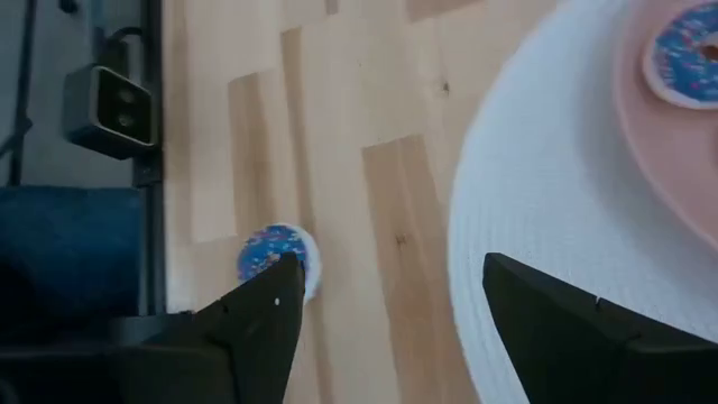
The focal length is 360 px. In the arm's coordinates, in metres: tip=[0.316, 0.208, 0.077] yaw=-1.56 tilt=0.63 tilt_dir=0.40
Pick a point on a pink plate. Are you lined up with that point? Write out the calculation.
Pink plate: at (671, 132)
Spot straight below the gripper: (421, 276)
Gap right in the image ~ 0.119 m
Gap up in the image ~ 0.063 m
Image right, in the arm's axes = (cos(yaw), sin(yaw)) = (cos(-1.56), sin(-1.56)) = (0.011, -1.000)
Image up, in the arm's axes = (-sin(yaw), cos(yaw)) = (1.000, 0.011)
Move = gap right * image right + gap up * image up = 0.119 * (0.011, -1.000) + 0.063 * (1.000, 0.011) = (0.064, -0.118) m
Target = tip + move = (0.316, 0.208) + (0.064, -0.118) = (0.380, 0.090) m
Length of the move = sqrt(0.064**2 + (-0.118)**2) = 0.134 m
Lined up (within 0.02 m)? 0.134 >= 0.02, so no
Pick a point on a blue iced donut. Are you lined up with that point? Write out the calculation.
Blue iced donut: at (681, 52)
Spot straight below the gripper: (421, 276)
Gap right in the image ~ 0.123 m
Gap up in the image ~ 0.098 m
Image right, in the arm's axes = (cos(yaw), sin(yaw)) = (cos(-1.56), sin(-1.56)) = (0.011, -1.000)
Image up, in the arm's axes = (-sin(yaw), cos(yaw)) = (1.000, 0.011)
Move = gap right * image right + gap up * image up = 0.123 * (0.011, -1.000) + 0.098 * (1.000, 0.011) = (0.099, -0.122) m
Target = tip + move = (0.316, 0.208) + (0.099, -0.122) = (0.415, 0.086) m
Length of the move = sqrt(0.099**2 + (-0.122)**2) = 0.157 m
Lined up (within 0.02 m)? 0.157 >= 0.02, so no
